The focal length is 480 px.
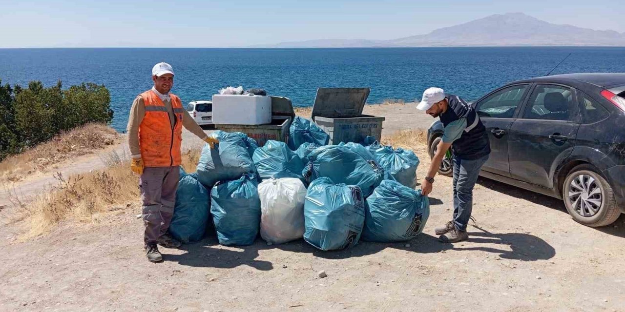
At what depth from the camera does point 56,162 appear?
44.7 ft

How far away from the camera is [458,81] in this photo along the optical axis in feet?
196

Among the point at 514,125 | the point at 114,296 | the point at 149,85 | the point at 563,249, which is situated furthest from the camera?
the point at 149,85

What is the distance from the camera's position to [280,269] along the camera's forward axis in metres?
4.46

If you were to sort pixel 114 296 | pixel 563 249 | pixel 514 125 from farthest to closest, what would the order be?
pixel 514 125
pixel 563 249
pixel 114 296

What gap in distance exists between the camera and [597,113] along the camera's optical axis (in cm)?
515

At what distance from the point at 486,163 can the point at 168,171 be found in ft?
13.9

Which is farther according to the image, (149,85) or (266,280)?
(149,85)

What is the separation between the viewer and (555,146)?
5496mm

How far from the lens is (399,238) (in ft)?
16.2

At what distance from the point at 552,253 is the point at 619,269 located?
22.8 inches

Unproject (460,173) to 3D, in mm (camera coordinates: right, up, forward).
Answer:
(1527, -184, 4957)

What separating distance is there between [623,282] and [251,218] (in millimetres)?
3398

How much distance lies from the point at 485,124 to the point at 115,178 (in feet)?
18.2

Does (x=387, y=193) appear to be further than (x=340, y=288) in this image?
Yes

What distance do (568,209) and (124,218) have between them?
5261mm

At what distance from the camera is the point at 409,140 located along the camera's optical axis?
1079 centimetres

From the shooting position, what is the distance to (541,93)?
238 inches

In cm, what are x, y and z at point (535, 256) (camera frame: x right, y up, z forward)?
(215, -97, 464)

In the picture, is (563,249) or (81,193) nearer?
(563,249)

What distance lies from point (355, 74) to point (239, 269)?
76677 millimetres

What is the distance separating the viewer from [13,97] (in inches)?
806

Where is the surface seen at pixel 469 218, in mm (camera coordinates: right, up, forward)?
(1852, -738, 5656)
